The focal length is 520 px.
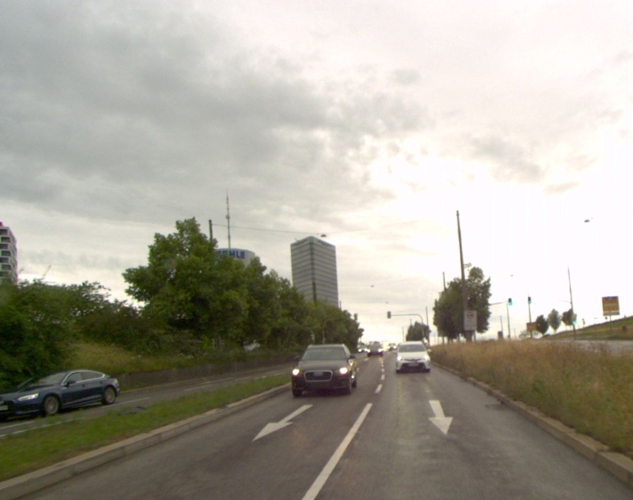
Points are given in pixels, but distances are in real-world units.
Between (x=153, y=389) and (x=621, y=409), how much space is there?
24.8 metres

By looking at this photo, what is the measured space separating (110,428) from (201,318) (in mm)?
27942

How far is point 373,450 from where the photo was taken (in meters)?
7.67

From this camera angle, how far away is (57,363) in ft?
73.5

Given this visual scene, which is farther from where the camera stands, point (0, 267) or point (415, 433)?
point (0, 267)

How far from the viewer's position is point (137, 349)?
3142 centimetres

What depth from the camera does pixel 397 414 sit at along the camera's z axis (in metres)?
11.5

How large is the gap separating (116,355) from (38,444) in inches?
826

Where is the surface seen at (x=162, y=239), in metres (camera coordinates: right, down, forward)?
(-10.12, -0.45, 39.17)

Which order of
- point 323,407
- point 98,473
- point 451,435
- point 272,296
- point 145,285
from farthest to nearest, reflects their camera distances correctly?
1. point 272,296
2. point 145,285
3. point 323,407
4. point 451,435
5. point 98,473

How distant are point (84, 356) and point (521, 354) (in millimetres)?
20846

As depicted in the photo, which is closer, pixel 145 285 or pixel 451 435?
pixel 451 435

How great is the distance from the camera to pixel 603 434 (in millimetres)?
6007

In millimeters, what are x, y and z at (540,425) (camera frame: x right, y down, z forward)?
(3841, 2951, 8039)

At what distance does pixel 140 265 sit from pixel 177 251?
2.58 m

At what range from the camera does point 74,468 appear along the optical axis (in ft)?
23.7

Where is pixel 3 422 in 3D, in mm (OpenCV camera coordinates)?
(-9288, 5365, 17146)

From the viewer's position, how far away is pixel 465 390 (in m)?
15.2

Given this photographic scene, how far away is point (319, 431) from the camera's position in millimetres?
9806

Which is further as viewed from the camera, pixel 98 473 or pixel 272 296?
pixel 272 296

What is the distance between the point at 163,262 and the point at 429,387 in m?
27.8

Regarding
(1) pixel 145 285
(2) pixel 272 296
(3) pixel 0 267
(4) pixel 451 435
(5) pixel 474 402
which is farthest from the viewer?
(2) pixel 272 296

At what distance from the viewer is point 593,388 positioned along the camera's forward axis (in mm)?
8741
